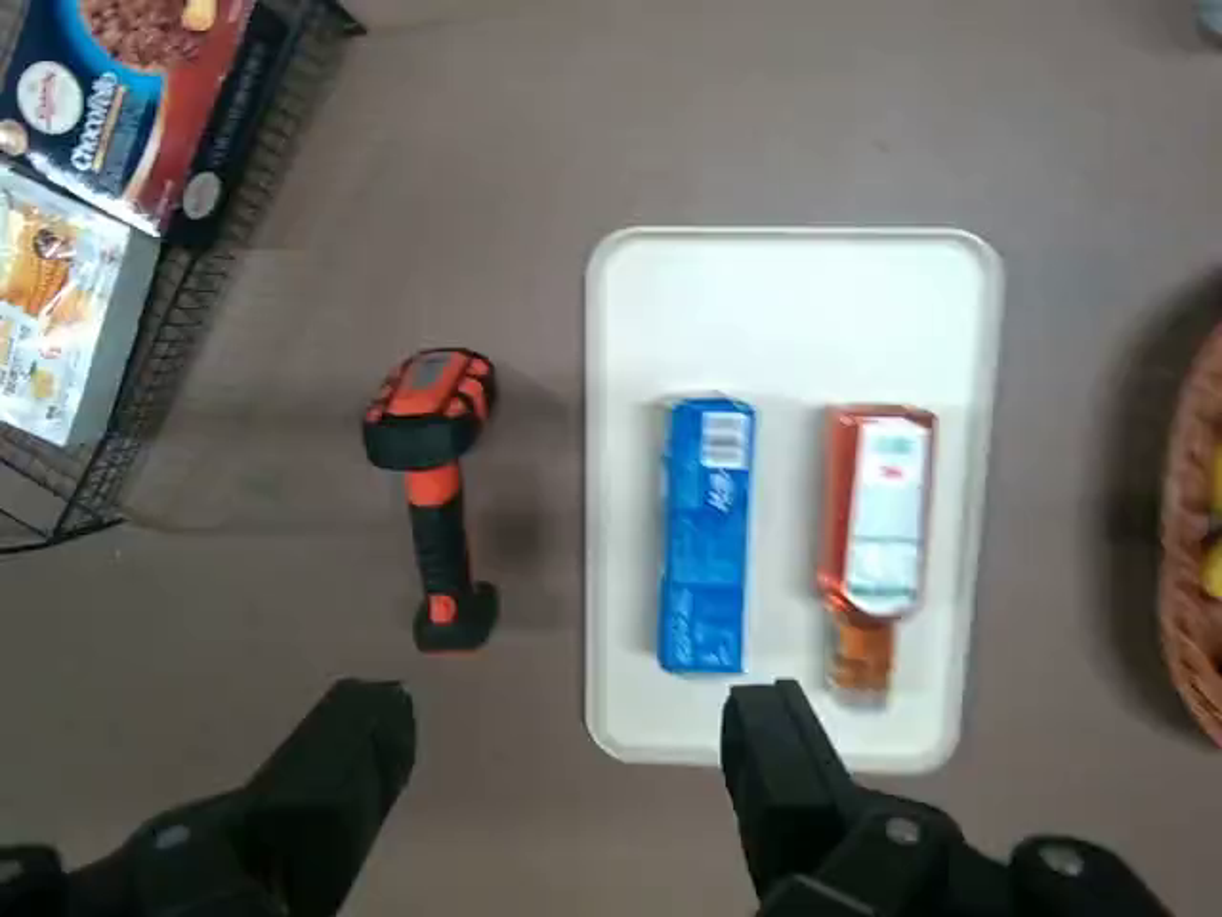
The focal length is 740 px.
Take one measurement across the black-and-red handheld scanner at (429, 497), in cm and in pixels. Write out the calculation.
Actual span ≈ 19.6 cm
Edges: (429, 350), (431, 650)
Apparent span = √((431 − 429)² + (650 − 350)²) = 300 px
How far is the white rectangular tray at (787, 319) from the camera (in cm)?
50.6
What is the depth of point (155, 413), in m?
0.534
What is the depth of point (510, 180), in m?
0.487
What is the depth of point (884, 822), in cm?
9.3
